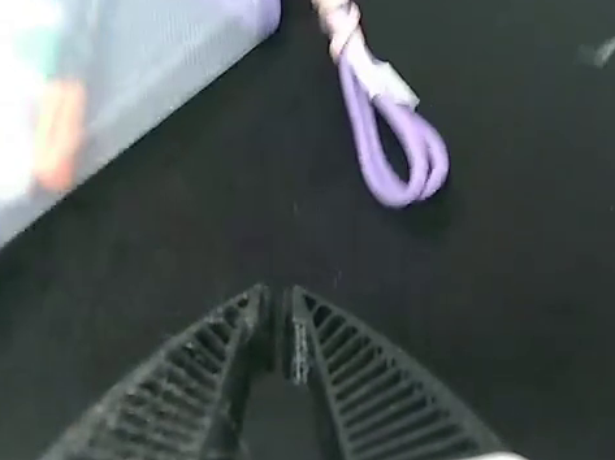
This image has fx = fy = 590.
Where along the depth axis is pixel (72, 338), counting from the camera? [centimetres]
The distance from the camera to pixel (72, 338) is 20.0 centimetres.

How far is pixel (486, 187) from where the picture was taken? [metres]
The estimated depth of pixel (486, 187) from the camera is 0.252 metres.

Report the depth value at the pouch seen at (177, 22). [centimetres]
The distance from the camera to the pouch seen at (177, 22) is 25.4 centimetres.

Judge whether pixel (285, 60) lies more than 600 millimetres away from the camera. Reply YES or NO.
NO.

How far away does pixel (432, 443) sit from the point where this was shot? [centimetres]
Pixel (432, 443) has a depth from the camera of 8.5 centimetres.

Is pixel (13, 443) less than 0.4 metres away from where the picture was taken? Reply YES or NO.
YES.

